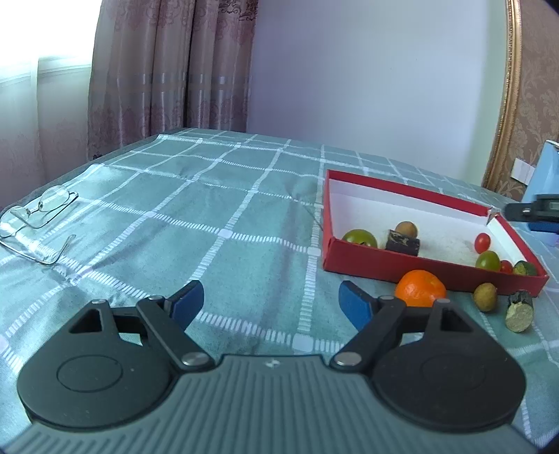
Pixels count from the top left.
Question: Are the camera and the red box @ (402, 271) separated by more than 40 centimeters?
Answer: Nope

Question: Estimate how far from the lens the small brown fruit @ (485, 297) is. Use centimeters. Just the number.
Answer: 17.4

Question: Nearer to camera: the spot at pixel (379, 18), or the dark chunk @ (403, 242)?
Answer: dark chunk @ (403, 242)

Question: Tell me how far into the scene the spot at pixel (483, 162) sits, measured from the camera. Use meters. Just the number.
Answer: 0.820

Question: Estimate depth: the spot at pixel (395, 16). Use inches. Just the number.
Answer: 30.7

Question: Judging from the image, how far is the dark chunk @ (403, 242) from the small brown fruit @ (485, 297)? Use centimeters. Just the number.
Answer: 10.3

